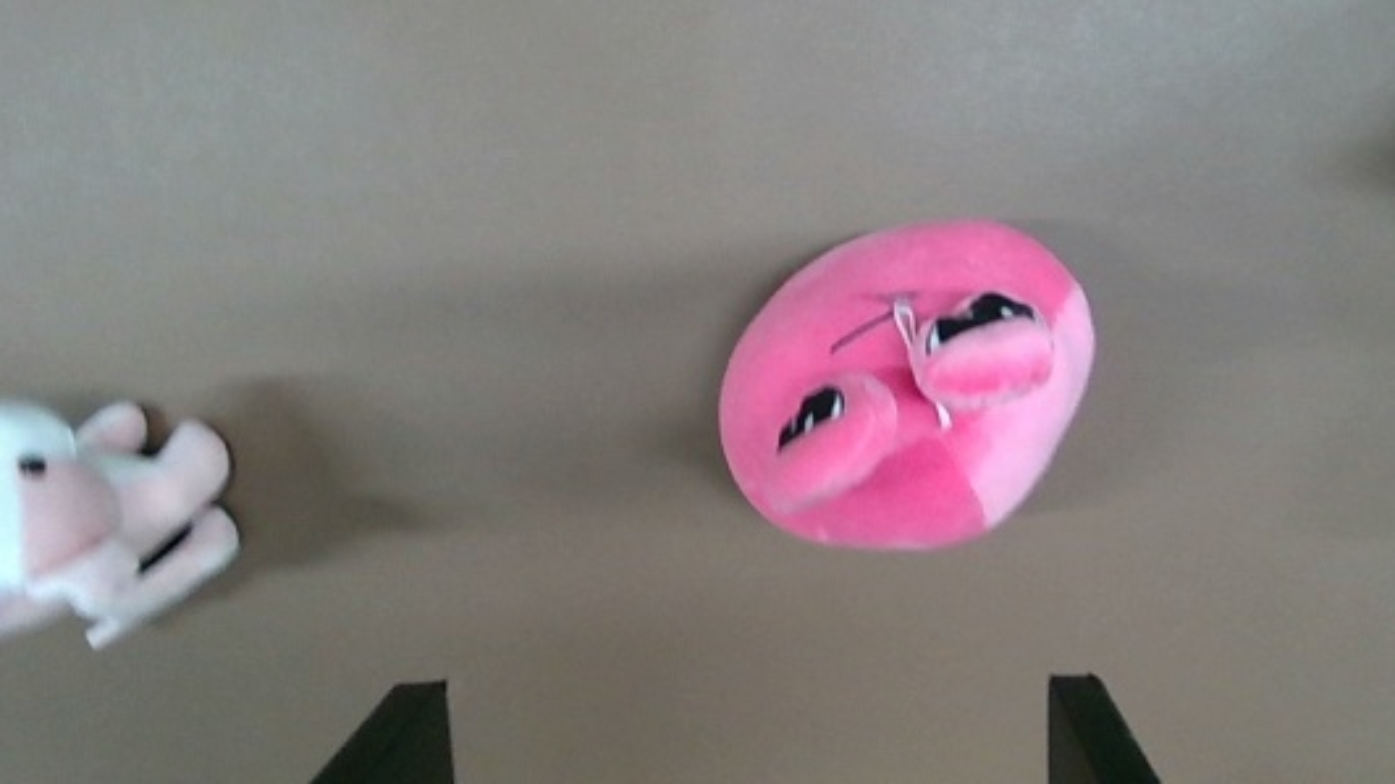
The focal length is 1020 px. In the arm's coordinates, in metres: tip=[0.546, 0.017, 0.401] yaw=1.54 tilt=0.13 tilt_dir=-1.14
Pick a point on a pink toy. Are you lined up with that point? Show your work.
Pink toy: pixel (903, 386)
Going straight down, the gripper lands at: (856, 370)
Error right in the picture ≈ 0.018 m
Error up in the picture ≈ -0.009 m
Picture right, in the arm's axes = (cos(yaw), sin(yaw)) = (cos(1.54), sin(1.54)) = (0.031, 1.000)
Picture up, in the arm's axes = (-sin(yaw), cos(yaw)) = (-1.000, 0.031)
Move = error right · picture right + error up · picture up = 0.018 · (0.031, 1.000) + (-0.009) · (-1.000, 0.031) = (0.010, 0.018) m
New position = tip + move = (0.546, 0.017) + (0.010, 0.018) = (0.556, 0.035) m
Length of the move = √(0.010² + 0.018²) = 0.021 m
Lined up (within 0.02 m)? 0.021 ≥ 0.02, so no
